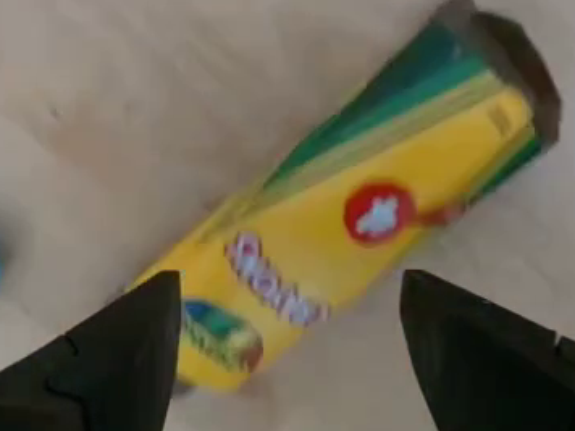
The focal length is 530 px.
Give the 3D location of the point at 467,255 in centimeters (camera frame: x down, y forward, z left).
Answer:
(1.0, 13.7, -4.5)

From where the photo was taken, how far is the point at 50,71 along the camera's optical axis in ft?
0.403

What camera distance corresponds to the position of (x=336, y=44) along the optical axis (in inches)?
4.76

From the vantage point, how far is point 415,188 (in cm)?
11.1

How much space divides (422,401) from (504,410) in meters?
0.080

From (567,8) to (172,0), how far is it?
87 mm

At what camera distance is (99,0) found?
11.8 cm

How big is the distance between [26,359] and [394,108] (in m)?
0.081

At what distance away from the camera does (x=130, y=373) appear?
7.2cm

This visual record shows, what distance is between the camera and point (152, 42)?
0.396ft

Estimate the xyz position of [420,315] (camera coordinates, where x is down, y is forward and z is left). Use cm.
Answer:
(1.8, 10.0, -2.4)

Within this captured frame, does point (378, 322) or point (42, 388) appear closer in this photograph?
point (42, 388)

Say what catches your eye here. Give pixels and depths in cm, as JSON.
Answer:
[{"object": "yellow crayon box", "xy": [369, 223], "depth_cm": 11.4}]

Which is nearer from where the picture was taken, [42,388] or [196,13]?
[42,388]

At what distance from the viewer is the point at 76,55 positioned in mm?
122

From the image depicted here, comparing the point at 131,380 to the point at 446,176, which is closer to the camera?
the point at 131,380

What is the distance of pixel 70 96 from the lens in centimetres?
12.5

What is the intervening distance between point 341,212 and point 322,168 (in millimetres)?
10
